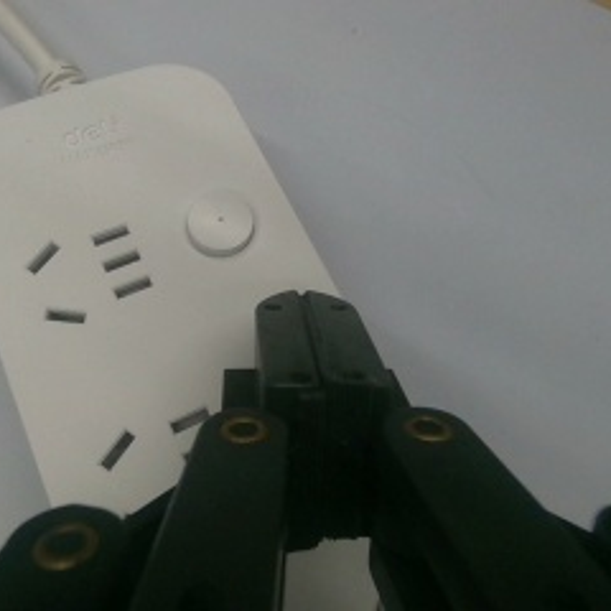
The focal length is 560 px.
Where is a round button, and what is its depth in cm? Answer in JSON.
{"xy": [222, 212], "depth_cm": 11.4}
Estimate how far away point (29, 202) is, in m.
0.112
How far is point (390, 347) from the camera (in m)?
0.144
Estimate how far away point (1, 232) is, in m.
0.110
